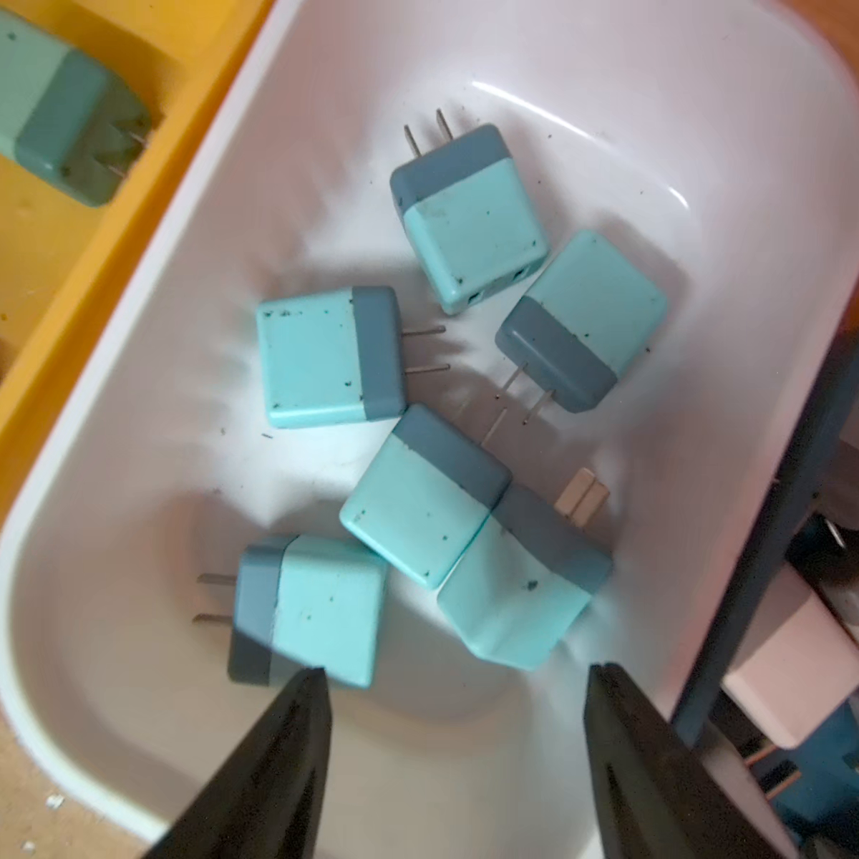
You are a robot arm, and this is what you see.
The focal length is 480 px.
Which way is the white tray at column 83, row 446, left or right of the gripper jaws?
Left.

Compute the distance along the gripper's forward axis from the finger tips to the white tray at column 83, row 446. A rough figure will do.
5 cm.

